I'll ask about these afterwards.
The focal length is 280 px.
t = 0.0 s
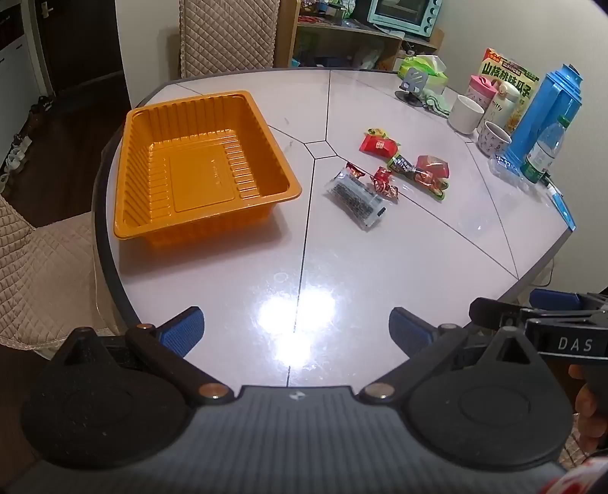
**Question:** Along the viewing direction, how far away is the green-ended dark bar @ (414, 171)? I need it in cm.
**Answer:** It's 45.3cm away.

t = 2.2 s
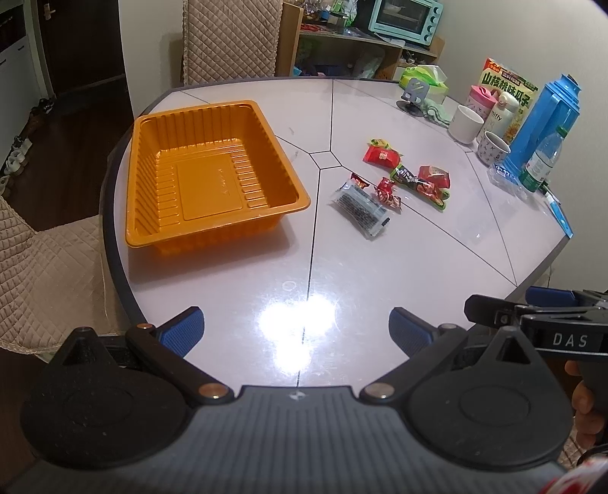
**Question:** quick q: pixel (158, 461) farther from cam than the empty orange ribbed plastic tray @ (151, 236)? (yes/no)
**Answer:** No

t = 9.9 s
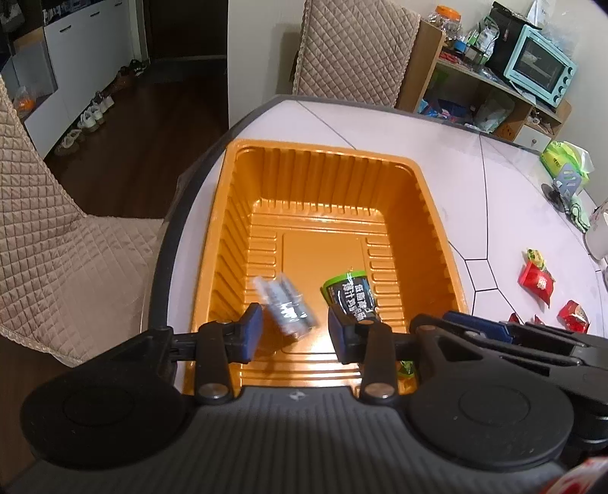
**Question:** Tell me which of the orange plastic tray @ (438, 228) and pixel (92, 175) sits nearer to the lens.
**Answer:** I'd say the orange plastic tray @ (438, 228).

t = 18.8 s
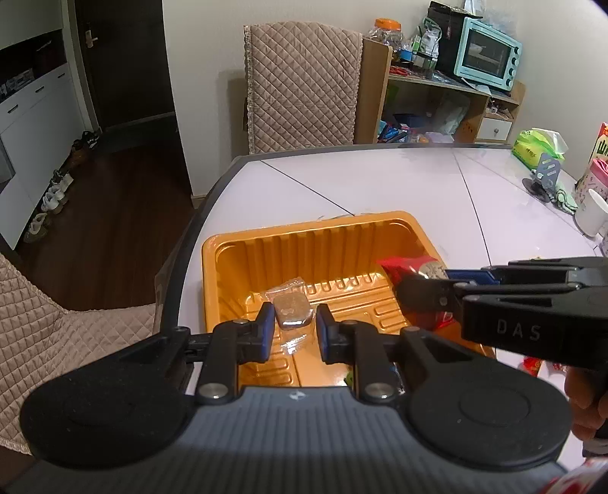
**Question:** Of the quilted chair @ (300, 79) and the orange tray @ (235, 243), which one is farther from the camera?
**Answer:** Farther: the quilted chair

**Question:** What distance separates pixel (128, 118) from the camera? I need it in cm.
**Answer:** About 229.0cm.

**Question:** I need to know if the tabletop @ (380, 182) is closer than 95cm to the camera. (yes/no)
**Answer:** Yes

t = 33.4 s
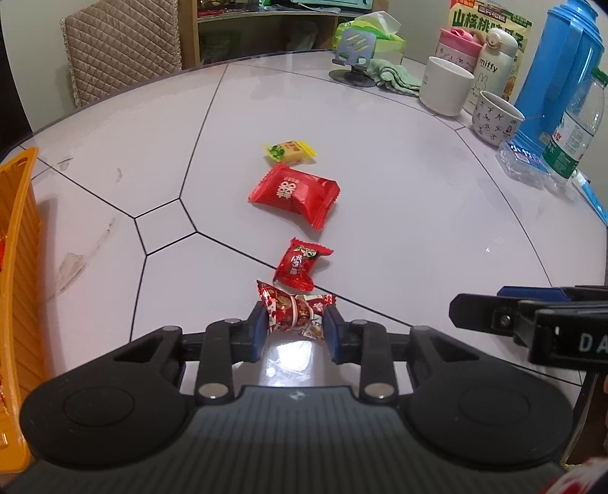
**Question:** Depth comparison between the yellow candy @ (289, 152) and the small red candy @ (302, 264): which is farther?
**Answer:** The yellow candy is the more distant one.

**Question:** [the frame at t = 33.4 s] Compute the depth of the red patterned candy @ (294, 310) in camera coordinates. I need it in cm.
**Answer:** Somewhere near 15.0cm.

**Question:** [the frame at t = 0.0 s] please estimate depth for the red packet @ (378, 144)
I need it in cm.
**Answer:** The red packet @ (378, 144) sits about 48.1cm away.

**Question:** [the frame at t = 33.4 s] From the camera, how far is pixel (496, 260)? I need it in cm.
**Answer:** It's about 22.2cm away.

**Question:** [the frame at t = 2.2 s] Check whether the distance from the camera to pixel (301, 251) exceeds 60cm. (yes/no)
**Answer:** No

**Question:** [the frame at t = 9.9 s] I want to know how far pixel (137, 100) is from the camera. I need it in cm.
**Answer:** Its depth is about 180.4cm.

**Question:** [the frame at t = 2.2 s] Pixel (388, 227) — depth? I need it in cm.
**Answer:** About 42.3cm from the camera.

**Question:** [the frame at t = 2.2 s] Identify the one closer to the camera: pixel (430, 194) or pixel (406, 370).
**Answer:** I'd say pixel (406, 370).

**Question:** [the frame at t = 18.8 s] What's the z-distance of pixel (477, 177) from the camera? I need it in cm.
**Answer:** Estimated at 49.0cm.

